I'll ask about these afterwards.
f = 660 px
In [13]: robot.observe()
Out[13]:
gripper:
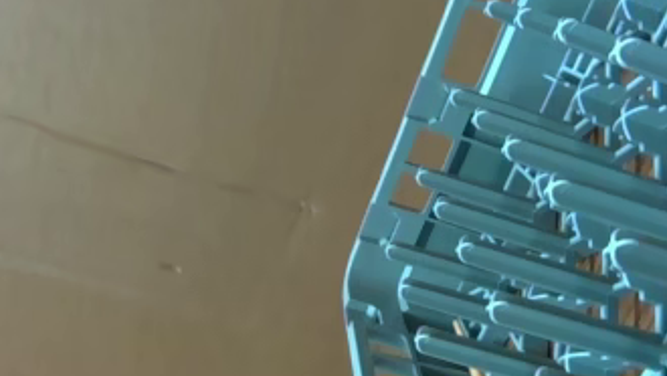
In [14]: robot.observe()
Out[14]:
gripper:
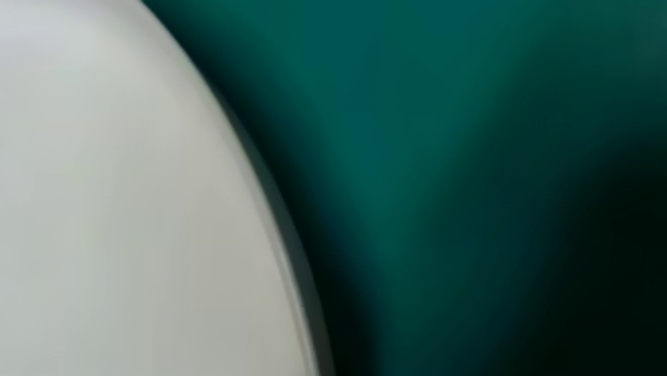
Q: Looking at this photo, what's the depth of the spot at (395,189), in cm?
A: Roughly 9.9 centimeters
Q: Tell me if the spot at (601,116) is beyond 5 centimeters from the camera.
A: Yes
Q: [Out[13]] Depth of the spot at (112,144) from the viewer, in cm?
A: Roughly 59.7 centimeters
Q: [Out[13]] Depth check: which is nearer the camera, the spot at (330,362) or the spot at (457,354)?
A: The spot at (457,354)
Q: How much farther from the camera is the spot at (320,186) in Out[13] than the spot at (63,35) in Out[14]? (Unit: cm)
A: 49.6 centimeters
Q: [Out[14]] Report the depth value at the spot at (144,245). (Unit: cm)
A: Roughly 11.7 centimeters
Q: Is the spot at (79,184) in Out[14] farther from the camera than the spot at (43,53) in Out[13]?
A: No
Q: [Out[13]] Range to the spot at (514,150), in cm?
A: Roughly 29.0 centimeters
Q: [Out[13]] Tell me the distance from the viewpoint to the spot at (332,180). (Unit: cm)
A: Roughly 61.7 centimeters
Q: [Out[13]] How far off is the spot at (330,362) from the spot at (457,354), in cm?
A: Roughly 38.3 centimeters
